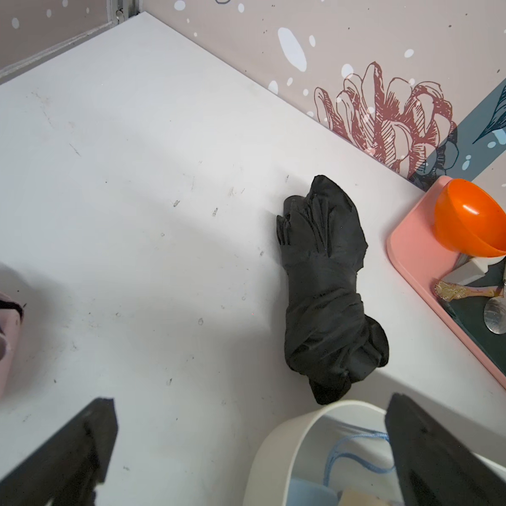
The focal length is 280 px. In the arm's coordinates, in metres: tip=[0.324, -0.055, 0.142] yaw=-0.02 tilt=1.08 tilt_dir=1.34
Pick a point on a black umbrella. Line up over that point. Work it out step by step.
Black umbrella: pixel (327, 288)
Where the gripper would land: (182, 424)
Error right in the image ≈ 0.098 m
Error up in the image ≈ 0.091 m
Image right, in the arm's axes = (cos(yaw), sin(yaw)) = (cos(-0.02), sin(-0.02)) = (1.000, -0.020)
Image up, in the arm's axes = (-sin(yaw), cos(yaw)) = (0.020, 1.000)
Move = error right * image right + error up * image up = 0.098 * (1.000, -0.020) + 0.091 * (0.020, 1.000) = (0.100, 0.089) m
Target = tip + move = (0.324, -0.055) + (0.100, 0.089) = (0.424, 0.034) m
Distance to move = sqrt(0.100^2 + 0.089^2) = 0.134 m
Lined up before the move (within 0.02 m)? 0.134 >= 0.02, so no
